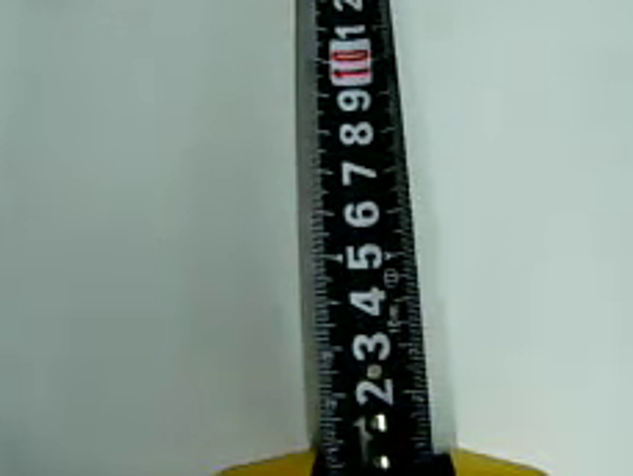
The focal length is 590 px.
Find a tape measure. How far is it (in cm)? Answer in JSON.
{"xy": [371, 399], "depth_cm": 10.9}
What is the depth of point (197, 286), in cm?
13.9
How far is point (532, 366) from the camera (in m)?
0.131
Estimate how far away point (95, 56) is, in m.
0.162
